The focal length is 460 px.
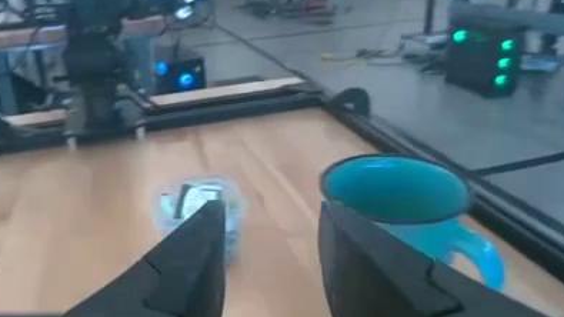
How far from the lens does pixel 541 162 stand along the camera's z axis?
253.0cm

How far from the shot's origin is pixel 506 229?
46.5 centimetres

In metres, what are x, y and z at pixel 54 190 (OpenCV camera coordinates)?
(-0.290, 0.041, 0.564)

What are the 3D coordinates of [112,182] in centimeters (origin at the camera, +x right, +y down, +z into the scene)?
(-22.3, 3.1, 58.7)

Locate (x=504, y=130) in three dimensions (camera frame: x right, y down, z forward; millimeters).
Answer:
(1304, -166, 2911)

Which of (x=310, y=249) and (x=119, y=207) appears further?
(x=119, y=207)

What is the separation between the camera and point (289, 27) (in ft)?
15.766

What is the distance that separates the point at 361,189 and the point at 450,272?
34.5 centimetres

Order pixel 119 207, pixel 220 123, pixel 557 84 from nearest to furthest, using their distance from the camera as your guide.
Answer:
pixel 119 207, pixel 220 123, pixel 557 84

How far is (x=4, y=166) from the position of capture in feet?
2.080

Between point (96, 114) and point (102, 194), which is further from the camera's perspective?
point (96, 114)

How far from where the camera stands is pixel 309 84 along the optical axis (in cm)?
88.4

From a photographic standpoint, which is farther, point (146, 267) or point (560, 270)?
point (560, 270)

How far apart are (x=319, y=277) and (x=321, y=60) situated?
3822 mm

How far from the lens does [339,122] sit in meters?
0.768

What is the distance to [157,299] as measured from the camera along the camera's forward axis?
0.062 m

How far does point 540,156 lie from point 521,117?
23.17 inches

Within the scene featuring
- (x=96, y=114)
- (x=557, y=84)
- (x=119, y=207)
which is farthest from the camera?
(x=557, y=84)

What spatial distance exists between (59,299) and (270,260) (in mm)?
192

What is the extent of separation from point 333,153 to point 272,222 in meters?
0.191

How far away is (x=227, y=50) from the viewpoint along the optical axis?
4.098 meters

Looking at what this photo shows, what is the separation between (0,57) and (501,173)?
2347mm

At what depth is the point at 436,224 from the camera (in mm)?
324
